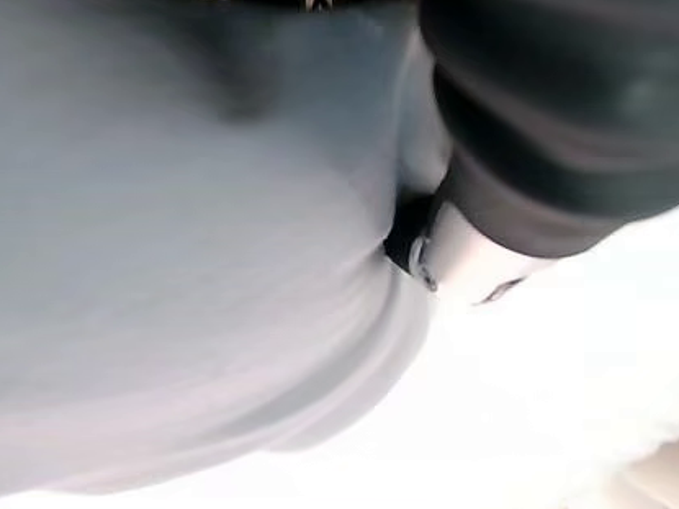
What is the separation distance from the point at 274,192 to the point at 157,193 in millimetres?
26

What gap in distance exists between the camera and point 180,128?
0.105m

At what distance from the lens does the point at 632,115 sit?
75mm

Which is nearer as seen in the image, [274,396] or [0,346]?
[0,346]

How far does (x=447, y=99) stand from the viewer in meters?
0.094

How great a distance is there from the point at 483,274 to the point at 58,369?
110mm

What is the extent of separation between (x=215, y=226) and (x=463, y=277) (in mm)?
66

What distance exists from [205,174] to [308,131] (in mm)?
25

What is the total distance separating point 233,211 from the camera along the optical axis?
11.8 centimetres

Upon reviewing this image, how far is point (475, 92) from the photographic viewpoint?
81 mm

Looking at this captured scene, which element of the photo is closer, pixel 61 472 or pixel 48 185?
pixel 48 185

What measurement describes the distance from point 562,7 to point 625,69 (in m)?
0.013

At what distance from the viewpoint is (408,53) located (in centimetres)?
12.3

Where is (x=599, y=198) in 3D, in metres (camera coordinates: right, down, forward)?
(0.044, -0.009, 0.093)

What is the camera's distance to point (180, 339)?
0.133 meters

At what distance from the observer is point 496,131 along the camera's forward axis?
0.088 m

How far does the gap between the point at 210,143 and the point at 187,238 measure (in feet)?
0.079

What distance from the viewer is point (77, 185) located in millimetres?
106

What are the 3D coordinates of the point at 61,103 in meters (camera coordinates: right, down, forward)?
(-0.057, -0.031, 0.100)

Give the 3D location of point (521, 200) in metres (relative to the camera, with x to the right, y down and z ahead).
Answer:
(0.032, -0.010, 0.096)

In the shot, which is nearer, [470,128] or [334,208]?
[470,128]
